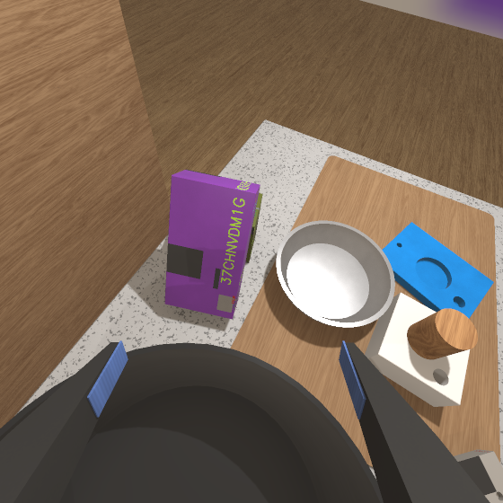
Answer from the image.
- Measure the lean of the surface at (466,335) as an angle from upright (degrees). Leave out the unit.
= 90
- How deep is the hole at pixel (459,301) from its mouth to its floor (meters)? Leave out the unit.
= 0.011
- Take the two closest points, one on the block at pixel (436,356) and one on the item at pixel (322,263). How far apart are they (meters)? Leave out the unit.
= 0.004
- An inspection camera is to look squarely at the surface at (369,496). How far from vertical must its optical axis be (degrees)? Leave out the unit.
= 88
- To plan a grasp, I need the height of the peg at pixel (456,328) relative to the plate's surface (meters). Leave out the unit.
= 0.043
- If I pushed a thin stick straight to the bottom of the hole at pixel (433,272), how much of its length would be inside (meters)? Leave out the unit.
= 0.007
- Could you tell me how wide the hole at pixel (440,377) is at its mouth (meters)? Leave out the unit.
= 0.014
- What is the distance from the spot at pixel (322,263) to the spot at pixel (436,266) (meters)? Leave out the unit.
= 0.154
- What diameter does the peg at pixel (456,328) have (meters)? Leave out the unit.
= 0.036
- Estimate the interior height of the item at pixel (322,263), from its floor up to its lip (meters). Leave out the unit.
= 0.026
